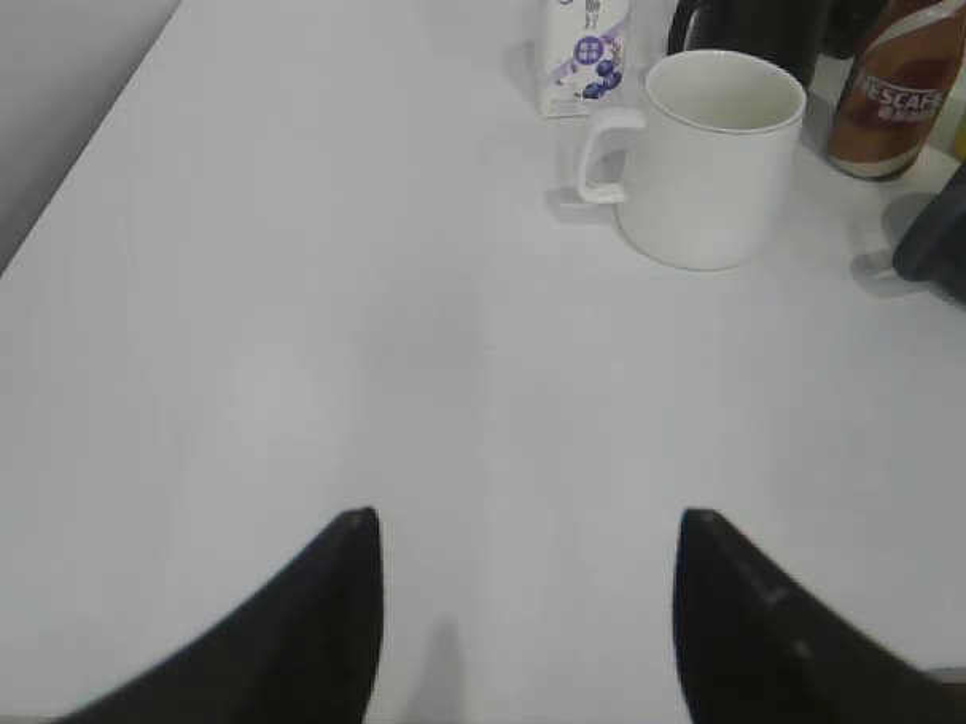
If the bottle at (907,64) were picked up and set down at the white cup, which way would it have moved across the image: left or right? Format: JSON
Answer: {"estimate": "left"}
Would the fingertips overshoot the bottle if the gripper advanced 80 cm? Format: JSON
Answer: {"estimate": true}
